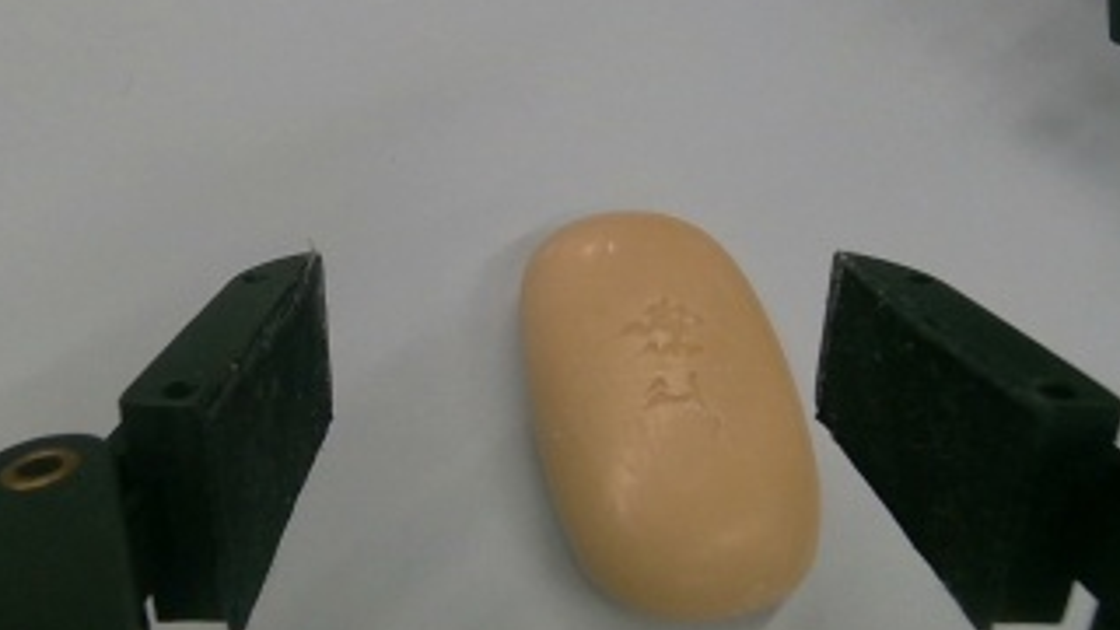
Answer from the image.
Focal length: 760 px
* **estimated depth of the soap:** 15 centimetres
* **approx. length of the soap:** 9 centimetres
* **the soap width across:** 5 centimetres
